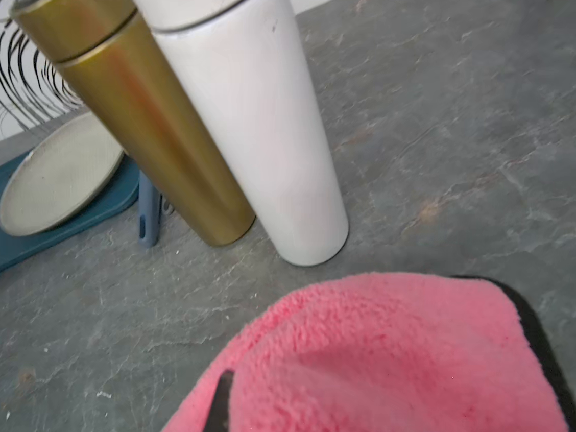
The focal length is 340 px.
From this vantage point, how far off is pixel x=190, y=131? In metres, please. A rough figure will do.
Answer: roughly 0.22 metres
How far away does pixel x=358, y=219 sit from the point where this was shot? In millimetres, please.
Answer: roughly 291 millimetres
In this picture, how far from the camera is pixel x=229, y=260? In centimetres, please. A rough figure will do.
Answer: roughly 31 centimetres
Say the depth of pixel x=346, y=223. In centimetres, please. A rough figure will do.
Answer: roughly 28 centimetres
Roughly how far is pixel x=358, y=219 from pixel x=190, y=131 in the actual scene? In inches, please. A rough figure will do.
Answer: roughly 6 inches
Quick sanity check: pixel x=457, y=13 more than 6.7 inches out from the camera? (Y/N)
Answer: Y
